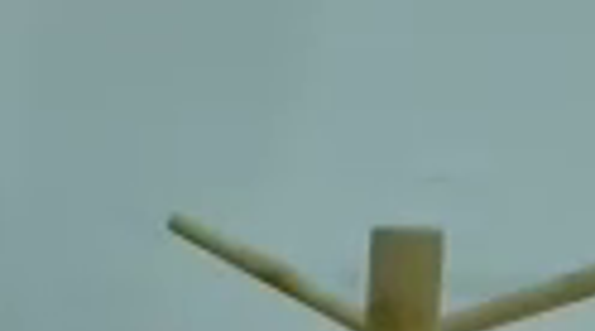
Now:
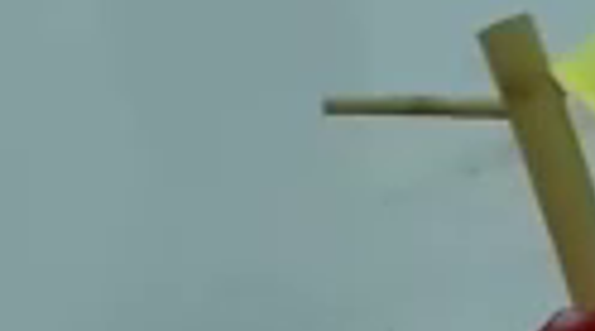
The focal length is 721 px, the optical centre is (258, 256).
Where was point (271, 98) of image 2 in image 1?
[183, 124]
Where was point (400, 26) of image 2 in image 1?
[342, 112]
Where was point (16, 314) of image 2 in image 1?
out of view
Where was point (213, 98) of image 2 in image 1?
[127, 97]
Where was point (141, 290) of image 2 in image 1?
out of view
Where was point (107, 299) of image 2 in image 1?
out of view
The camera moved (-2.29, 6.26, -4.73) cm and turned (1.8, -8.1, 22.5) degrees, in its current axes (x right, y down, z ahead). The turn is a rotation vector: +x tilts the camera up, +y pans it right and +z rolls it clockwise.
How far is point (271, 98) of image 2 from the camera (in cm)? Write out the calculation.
In image 1: (183, 124)
Lens distortion: small
Corrected for the turn = (183, 124) rotated by (-1.8, 8.1, -22.5) degrees = (243, 166)
Disparity in y = 166 - 98 = 68 px
Pixels from centre = 166 - 256 = -90 px
Depth = (focal length * move down - pixels from centre * move ahead) / disparity = (721 * 6.26 - (-90) * (-4.73)) / 68 = (4513.46 - 425.7) / 68 = 4087.76 / 68 = 60.1 cm
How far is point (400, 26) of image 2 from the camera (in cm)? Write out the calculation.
In image 1: (342, 112)
Lens distortion: too large to triangulate
Depth: about 53.3 cm
